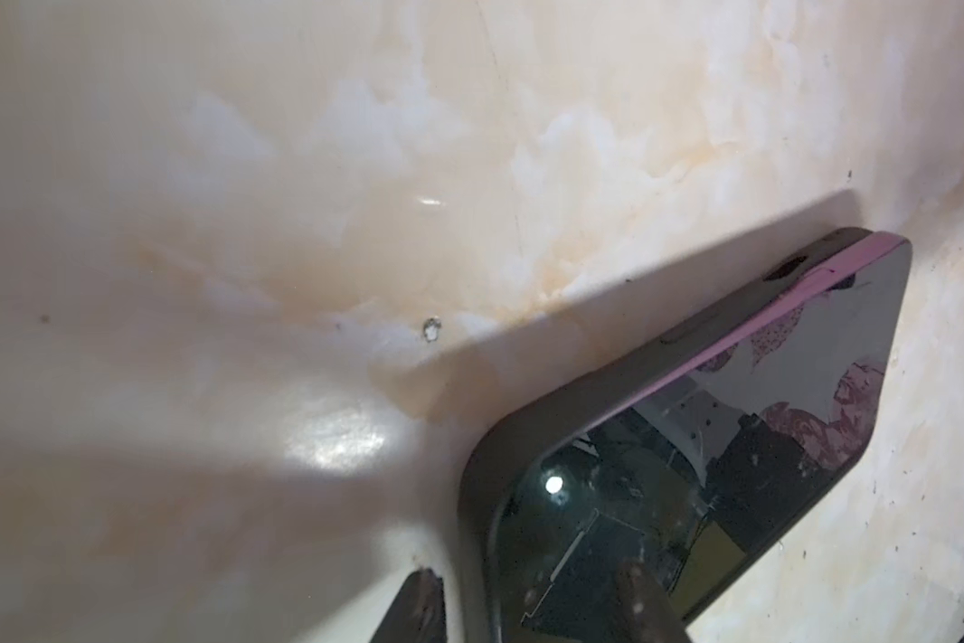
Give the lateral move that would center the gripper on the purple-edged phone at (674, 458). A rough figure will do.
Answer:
right by 3 centimeters
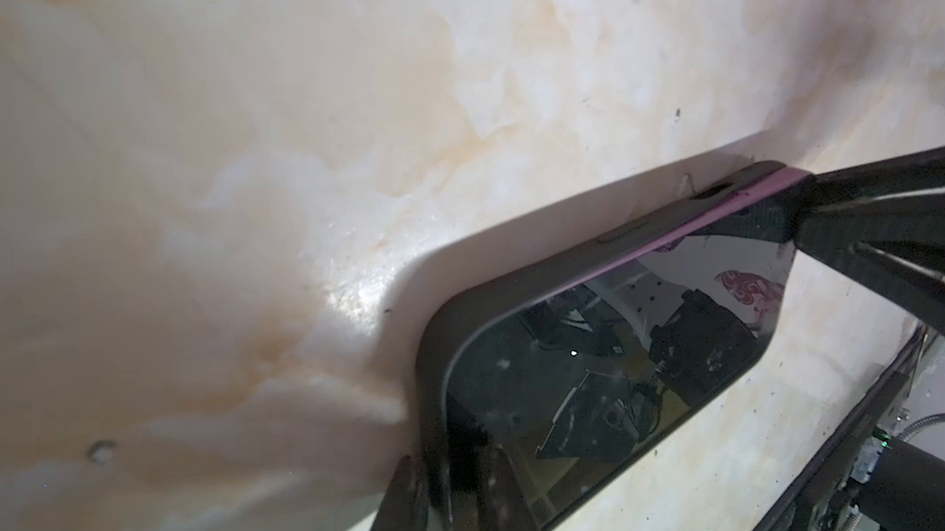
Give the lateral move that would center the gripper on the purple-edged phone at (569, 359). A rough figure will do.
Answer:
right by 3 centimeters
